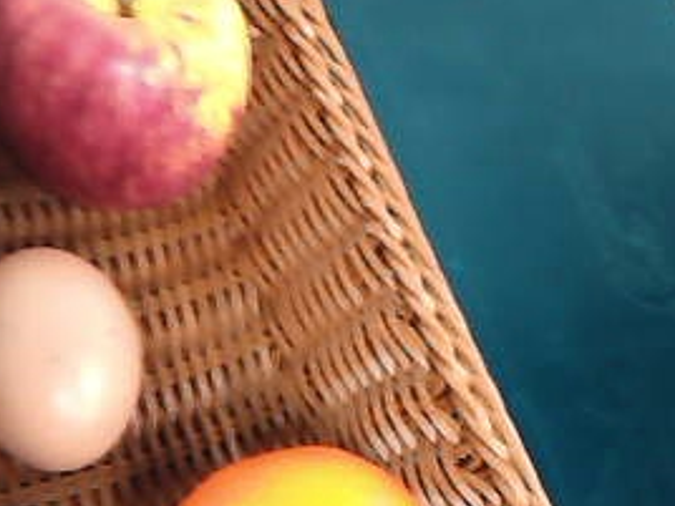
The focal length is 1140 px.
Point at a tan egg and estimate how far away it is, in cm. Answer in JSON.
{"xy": [46, 326], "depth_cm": 28.7}
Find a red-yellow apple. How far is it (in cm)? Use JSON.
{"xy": [119, 46], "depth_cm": 29.0}
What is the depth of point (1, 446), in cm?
30.9
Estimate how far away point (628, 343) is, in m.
0.40
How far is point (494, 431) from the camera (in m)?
0.30
